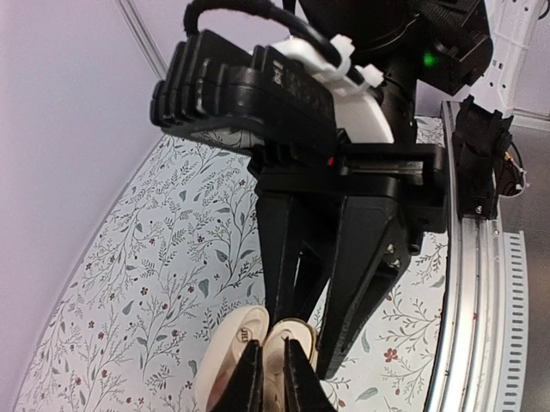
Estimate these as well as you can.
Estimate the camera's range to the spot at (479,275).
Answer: Depth: 33.4cm.
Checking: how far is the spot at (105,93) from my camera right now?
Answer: Somewhere near 61.4cm.
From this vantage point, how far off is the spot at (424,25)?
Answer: It's about 14.1cm away.
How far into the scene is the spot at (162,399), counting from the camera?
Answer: It's roughly 34.7cm from the lens.
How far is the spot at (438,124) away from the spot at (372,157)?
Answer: ~52.5cm
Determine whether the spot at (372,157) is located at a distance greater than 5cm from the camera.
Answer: yes
